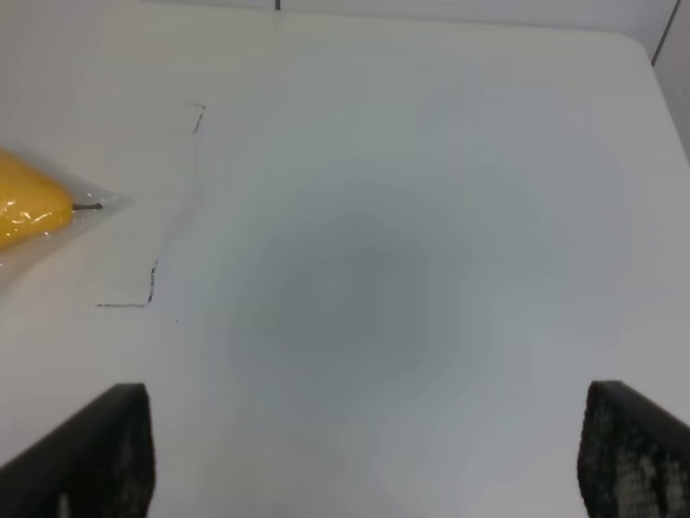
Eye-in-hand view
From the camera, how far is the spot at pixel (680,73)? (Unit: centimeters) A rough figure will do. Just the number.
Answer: 64
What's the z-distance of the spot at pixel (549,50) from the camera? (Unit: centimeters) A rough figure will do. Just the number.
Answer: 65
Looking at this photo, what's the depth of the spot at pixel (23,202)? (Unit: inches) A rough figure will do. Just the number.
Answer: 19
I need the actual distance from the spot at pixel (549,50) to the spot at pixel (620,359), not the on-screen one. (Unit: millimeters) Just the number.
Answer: 364
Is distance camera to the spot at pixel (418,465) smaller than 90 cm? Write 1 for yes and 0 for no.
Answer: 1
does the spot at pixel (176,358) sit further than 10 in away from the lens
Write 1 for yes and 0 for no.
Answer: 1
